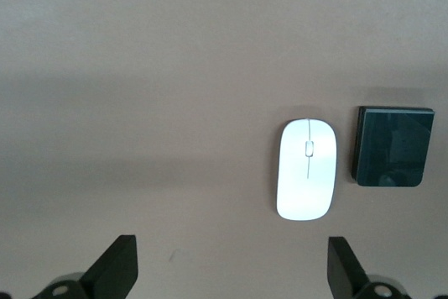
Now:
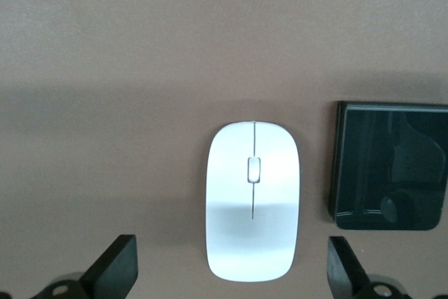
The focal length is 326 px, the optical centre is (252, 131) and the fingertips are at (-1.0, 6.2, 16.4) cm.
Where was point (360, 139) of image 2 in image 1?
[373, 130]
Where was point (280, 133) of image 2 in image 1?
[325, 126]
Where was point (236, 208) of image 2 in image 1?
[297, 172]
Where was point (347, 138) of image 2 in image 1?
[365, 130]
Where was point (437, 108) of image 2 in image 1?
[421, 111]
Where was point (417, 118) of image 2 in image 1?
[408, 117]
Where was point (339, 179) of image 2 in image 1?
[359, 156]
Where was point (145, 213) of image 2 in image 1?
[236, 175]
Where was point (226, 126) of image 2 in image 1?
[291, 122]
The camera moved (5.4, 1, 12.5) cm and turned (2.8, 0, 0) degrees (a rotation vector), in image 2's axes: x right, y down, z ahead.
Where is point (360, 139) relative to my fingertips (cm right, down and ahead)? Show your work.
In image 1: (373, 130)
Lens distortion: small
With the camera's turn undone = (373, 130) rotated by (-2.8, 0, 0) degrees = (373, 146)
Disparity in x = 373 - 360 = 13 px
Pixels from centre = 373 - 252 = 121 px
Depth = (focal length * move right - pixels from centre * move ahead) / disparity = (326 * 5.4 - 121 * 12.5) / 13 = (1760.4 - 1512.5) / 13 = 247.9 / 13 = 19.1 cm
Right of the camera = (x - centre x) * depth / focal length = (360 - 252) * 19.1 / 326 = 6.3 cm
Down from the camera = (y - centre y) * depth / focal length = (139 - 131) * 19.1 / 326 = 0.5 cm
Offset = (right, down, depth) - fingertips = (6.3, 0.5, 19.1) - (-1.0, 6.2, 16.4) = (7.3, -5.7, 2.7) cm
Between the fingers? no
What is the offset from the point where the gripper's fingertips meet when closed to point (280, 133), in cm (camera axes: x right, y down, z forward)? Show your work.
In image 1: (325, 126)
Lens distortion: small
With the camera's turn undone = (325, 126) rotated by (-2.8, 0, 0) degrees = (325, 142)
Disparity in x = 325 - 280 = 45 px
Pixels from centre = 325 - 252 = 73 px
Depth = (focal length * move right - pixels from centre * move ahead) / disparity = (326 * 5.4 - 73 * 12.5) / 45 = (1760.4 - 912.5) / 45 = 847.9 / 45 = 18.8 cm
Right of the camera = (x - centre x) * depth / focal length = (280 - 252) * 18.8 / 326 = 1.6 cm
Down from the camera = (y - centre y) * depth / focal length = (133 - 131) * 18.8 / 326 = 0.1 cm
Offset = (right, down, depth) - fingertips = (1.6, 0.1, 18.8) - (-1.0, 6.2, 16.4) = (2.6, -6.1, 2.4) cm
Between the fingers? no
